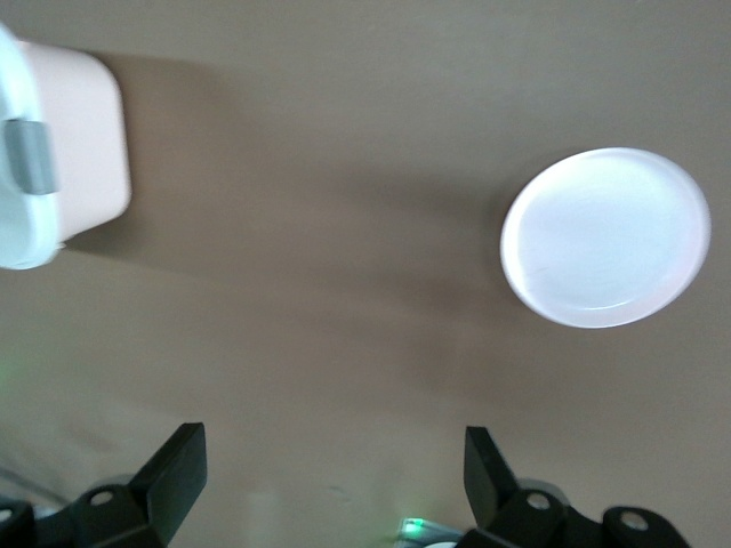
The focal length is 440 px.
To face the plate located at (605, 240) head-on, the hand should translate 25.4 cm right and 6.3 cm up.
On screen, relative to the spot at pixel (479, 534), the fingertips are higher.
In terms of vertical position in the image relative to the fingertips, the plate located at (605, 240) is further up.
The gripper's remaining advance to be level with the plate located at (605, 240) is 28.9 cm.
